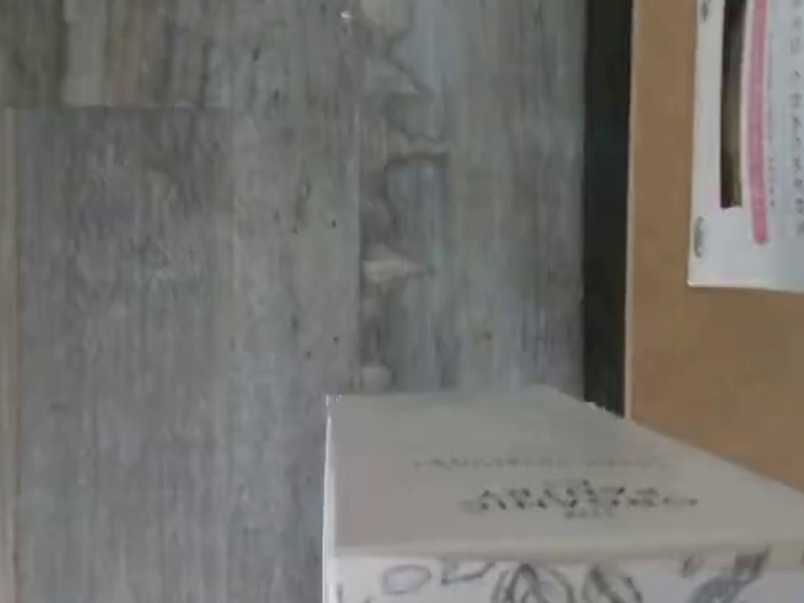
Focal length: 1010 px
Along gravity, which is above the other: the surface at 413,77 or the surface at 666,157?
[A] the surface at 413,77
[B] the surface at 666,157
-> [B] the surface at 666,157
